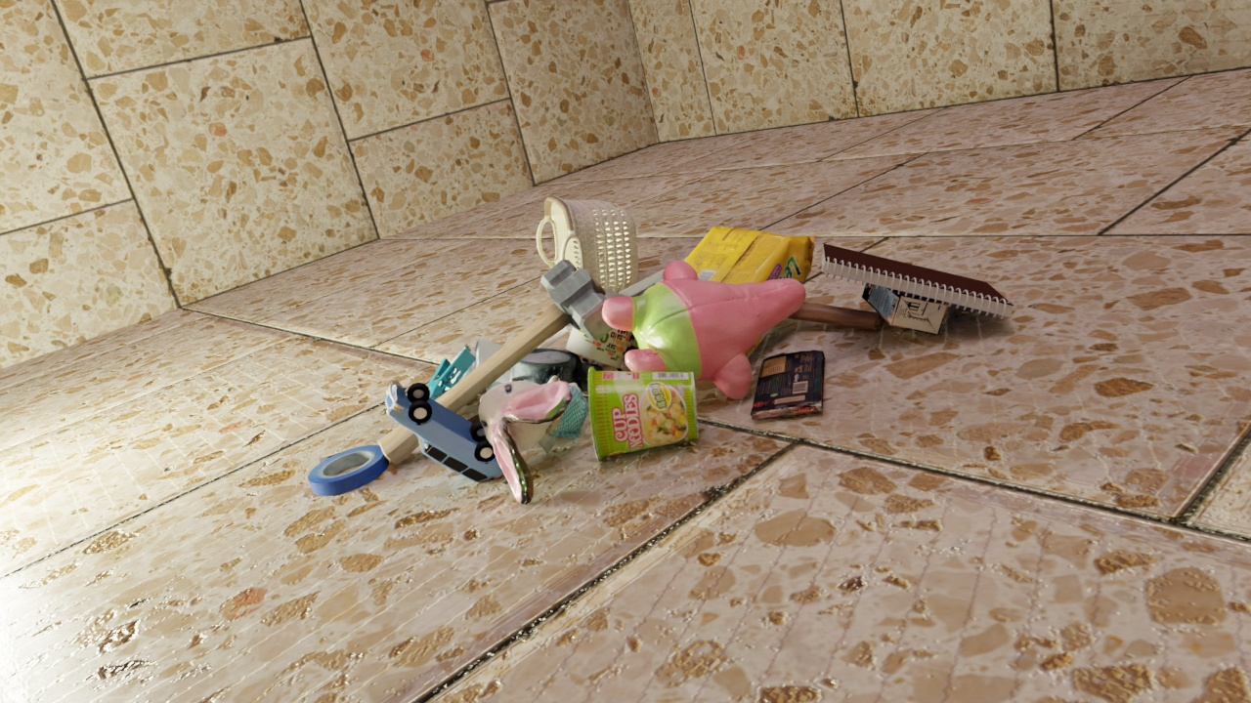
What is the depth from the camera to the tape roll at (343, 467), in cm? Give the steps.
Opposite edges: (309, 487), (386, 458)
Physical span across the view ≈ 9.7 cm
Span in the image = √((386 − 309)² + (487 − 458)²) = 82 px
Focal length ≈ 900 px
Distance = focal length × physical span / span in the image = 900 × 9.7 / 82 = 106.5 cm
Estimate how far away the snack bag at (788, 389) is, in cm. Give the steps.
Opposite edges: (756, 384), (824, 384)
Physical span across the view ≈ 7.5 cm
Span in the image = 824 − 756 = 68 px
Distance = focal length × physical span / span in the image = 900 × 7.5 / 68 = 99.3 cm
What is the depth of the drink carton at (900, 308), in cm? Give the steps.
Opposite edges: (862, 295), (945, 317)
Physical span across the view ≈ 10.5 cm
Span in the image = √((945 − 862)² + (317 − 295)²) = 86 px
Distance = focal length × physical span / span in the image = 900 × 10.5 / 86 = 109.9 cm
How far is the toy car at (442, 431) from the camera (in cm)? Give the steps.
Opposite edges: (387, 390), (501, 475)
Physical span across the view ≈ 15.1 cm
Span in the image = √((501 − 387)² + (475 − 390)²) = 142 px
Distance = focal length × physical span / span in the image = 900 × 15.1 / 142 = 95.7 cm
